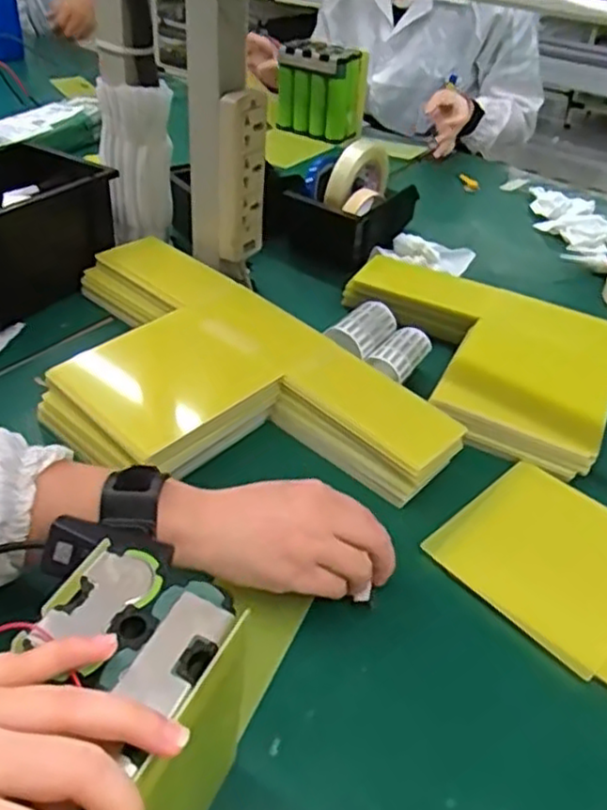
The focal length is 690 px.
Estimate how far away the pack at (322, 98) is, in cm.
122.2
